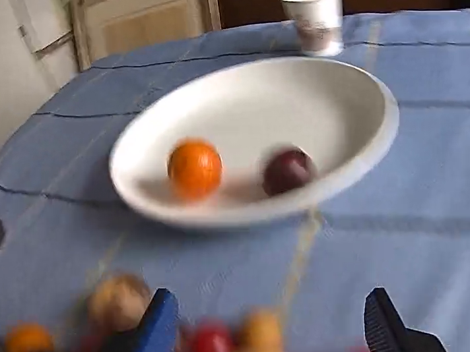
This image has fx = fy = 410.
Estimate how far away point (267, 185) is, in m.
0.29
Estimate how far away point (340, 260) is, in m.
0.26
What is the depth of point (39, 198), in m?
0.41
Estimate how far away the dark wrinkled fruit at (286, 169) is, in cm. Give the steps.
Actual size: about 3.8 cm
Edge pixels: (262, 178), (312, 161)
Apparent size = sqrt((312 - 262)^2 + (178 - 161)^2) = 53 px
Depth = focal length * actual size / apparent size = 410 * 3.8 / 53 = 29.4 cm
